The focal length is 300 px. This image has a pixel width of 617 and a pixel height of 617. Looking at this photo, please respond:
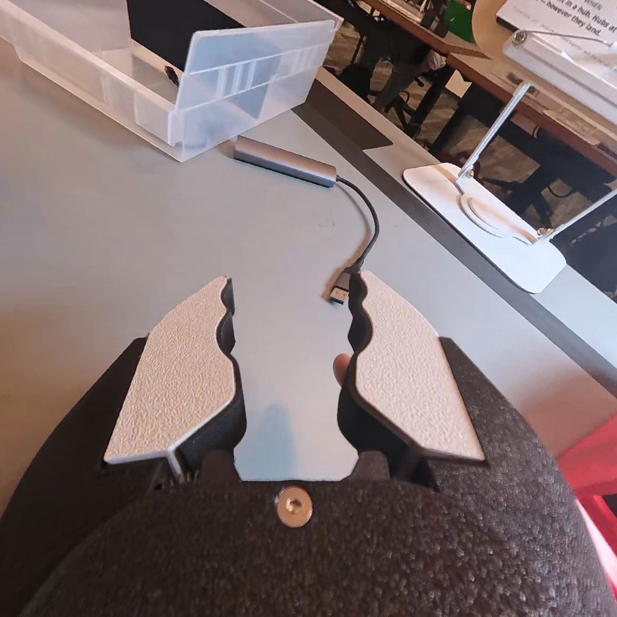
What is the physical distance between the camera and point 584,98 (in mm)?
280

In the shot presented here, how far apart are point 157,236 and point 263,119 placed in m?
0.23

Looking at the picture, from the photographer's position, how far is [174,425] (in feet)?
0.22

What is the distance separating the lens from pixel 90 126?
9.68 inches

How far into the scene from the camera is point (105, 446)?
6.1 centimetres

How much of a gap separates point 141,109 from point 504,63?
359mm

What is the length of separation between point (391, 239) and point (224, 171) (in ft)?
0.60

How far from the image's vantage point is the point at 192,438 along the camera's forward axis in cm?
6.4

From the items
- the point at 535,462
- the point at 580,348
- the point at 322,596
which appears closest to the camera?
the point at 322,596

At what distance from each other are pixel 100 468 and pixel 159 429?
0.01 metres

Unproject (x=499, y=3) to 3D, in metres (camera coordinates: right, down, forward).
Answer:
(0.191, -0.310, 0.301)

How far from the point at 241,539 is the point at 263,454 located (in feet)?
0.40

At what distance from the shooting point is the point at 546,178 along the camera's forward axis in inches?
72.39

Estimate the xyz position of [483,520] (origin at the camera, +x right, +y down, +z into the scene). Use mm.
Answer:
(30, 36, 54)

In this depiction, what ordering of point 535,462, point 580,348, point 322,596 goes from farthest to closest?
point 580,348
point 535,462
point 322,596

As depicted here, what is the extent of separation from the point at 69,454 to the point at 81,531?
0.02 m

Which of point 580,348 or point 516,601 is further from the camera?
point 580,348

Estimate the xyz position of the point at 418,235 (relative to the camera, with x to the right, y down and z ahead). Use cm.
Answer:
(12.2, -8.4, 34.1)

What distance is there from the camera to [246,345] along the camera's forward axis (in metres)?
0.19

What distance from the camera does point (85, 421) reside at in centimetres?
6.6

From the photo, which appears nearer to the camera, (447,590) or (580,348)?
(447,590)

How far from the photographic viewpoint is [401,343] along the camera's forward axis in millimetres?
91
